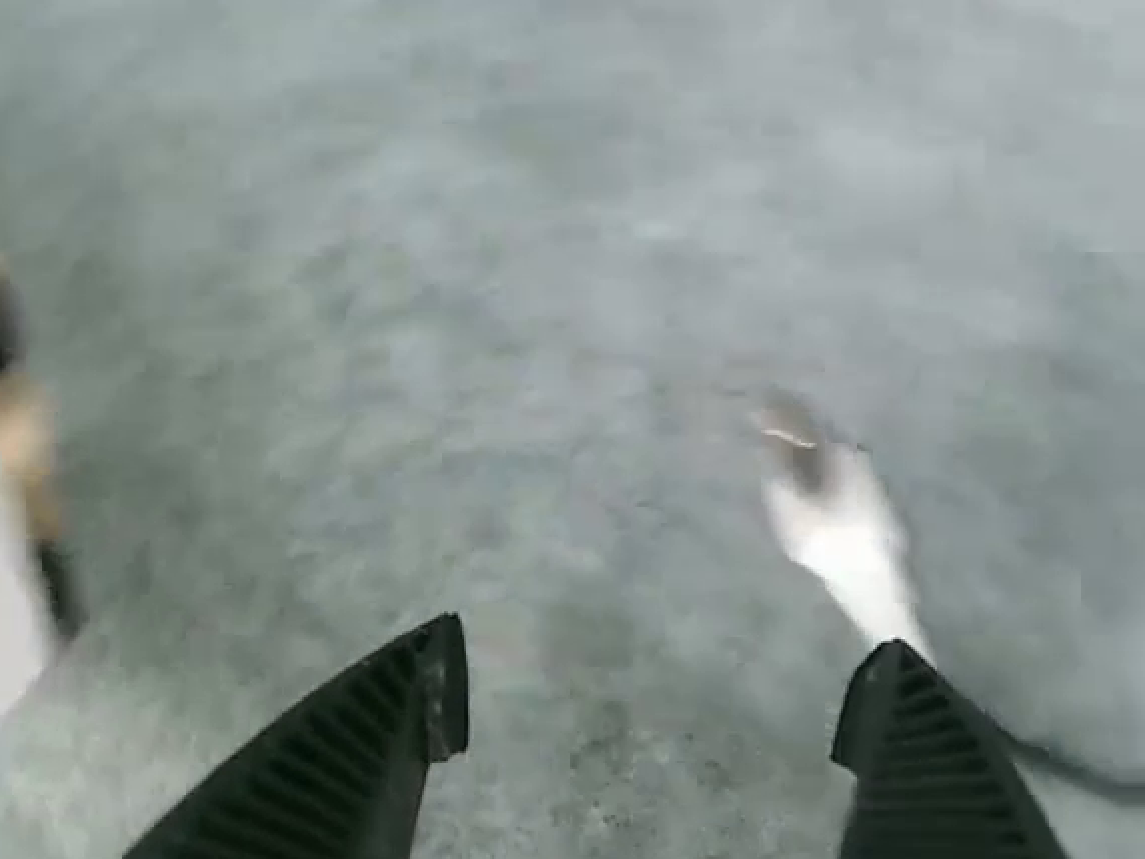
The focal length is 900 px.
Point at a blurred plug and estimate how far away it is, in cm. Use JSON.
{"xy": [840, 532], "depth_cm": 15.3}
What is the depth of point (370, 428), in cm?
15.1
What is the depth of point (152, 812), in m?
0.197
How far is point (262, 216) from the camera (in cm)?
13.7
